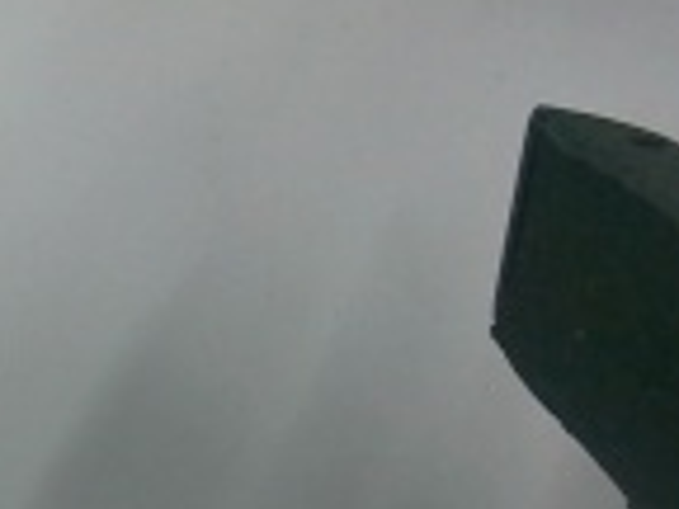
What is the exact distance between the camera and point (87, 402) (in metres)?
0.130

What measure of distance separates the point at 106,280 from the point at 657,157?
0.072 m

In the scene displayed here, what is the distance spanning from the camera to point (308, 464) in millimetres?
128

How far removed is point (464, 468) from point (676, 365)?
0.145 feet

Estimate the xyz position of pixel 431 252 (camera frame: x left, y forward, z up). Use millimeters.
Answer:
(-11, 143, 0)

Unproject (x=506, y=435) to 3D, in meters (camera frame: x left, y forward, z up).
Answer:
(-0.019, 0.131, -0.021)

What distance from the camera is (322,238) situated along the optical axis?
0.470ft

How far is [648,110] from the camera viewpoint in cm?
15.5

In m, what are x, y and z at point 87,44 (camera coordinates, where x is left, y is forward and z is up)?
(0.040, 0.159, 0.034)

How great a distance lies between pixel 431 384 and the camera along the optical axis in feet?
0.438

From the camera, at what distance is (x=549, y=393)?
0.102 m

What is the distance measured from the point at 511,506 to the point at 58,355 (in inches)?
2.29

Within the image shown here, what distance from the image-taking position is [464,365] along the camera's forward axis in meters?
0.135

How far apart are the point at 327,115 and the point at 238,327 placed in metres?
0.036

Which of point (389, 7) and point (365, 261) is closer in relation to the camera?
point (365, 261)

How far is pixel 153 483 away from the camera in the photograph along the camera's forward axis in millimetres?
125

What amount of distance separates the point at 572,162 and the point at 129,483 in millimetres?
64

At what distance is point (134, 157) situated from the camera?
149 millimetres
